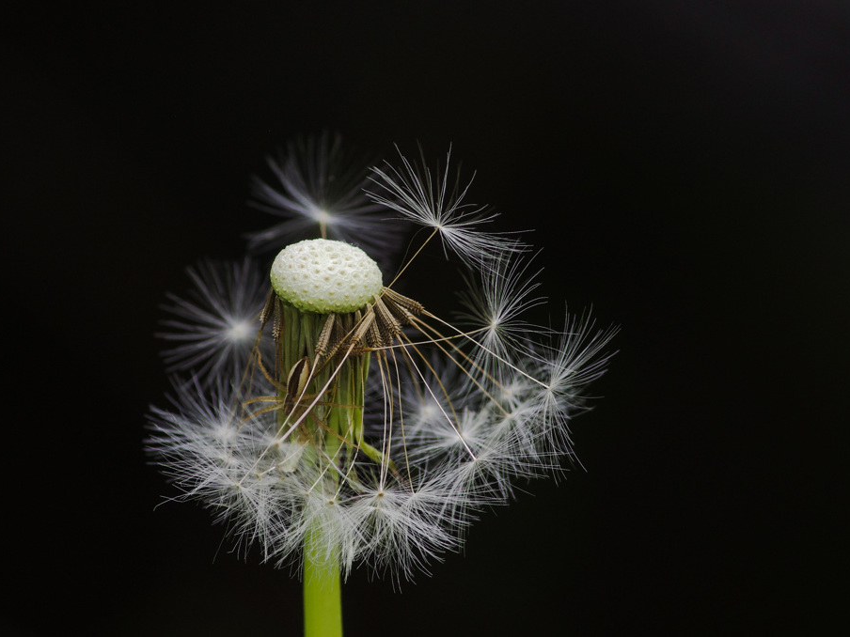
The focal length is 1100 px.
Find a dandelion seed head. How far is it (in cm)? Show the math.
Position in the image: (364, 379)
Endpoints: (148, 443), (587, 317)
Span in pixels = sqrt((587 - 148)^2 + (443 - 317)^2) = 457 px
Physical span ≈ 4.3 cm
Distance from the camera = focal length * physical span / span in pixels = 1100 * 4.3 / 457 = 10.4 cm
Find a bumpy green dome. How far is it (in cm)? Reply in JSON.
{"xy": [325, 276], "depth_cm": 9.2}
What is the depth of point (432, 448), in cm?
11.2
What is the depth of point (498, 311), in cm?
10.4
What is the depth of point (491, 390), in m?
0.112
